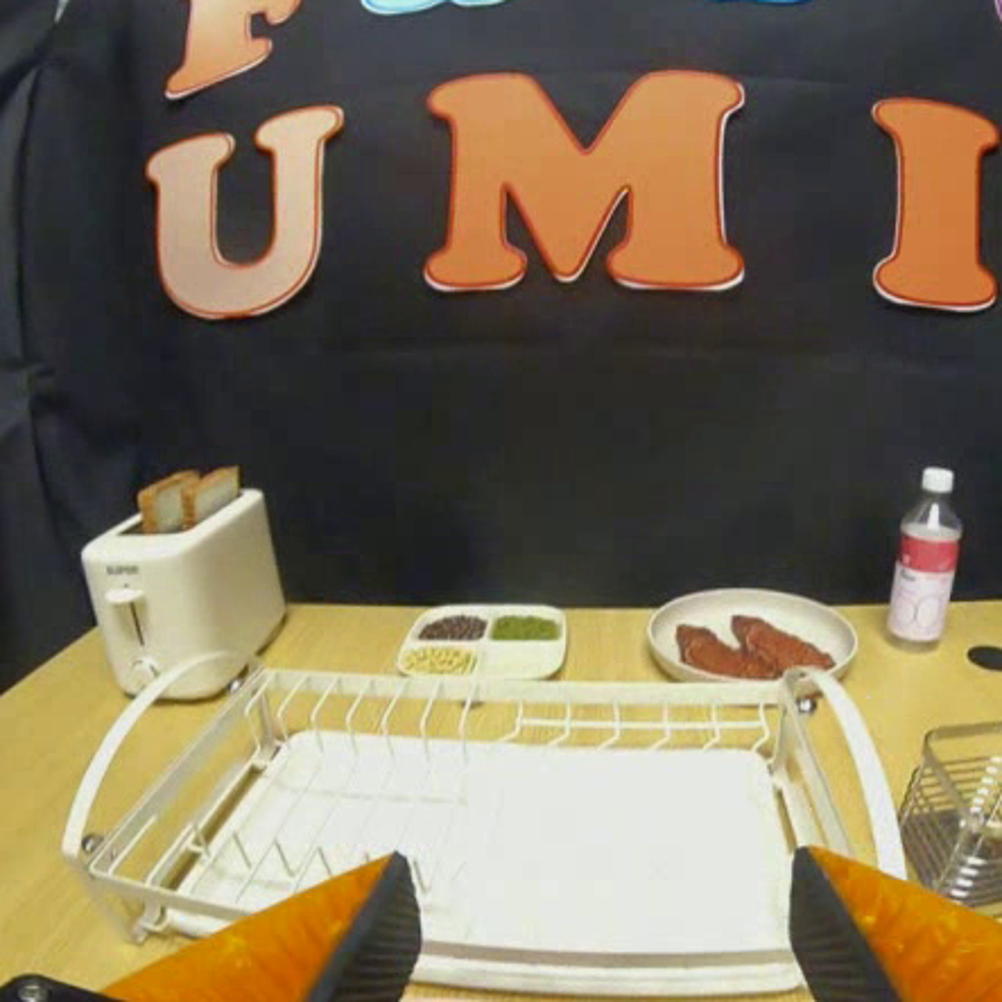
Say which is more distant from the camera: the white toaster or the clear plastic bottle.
The clear plastic bottle
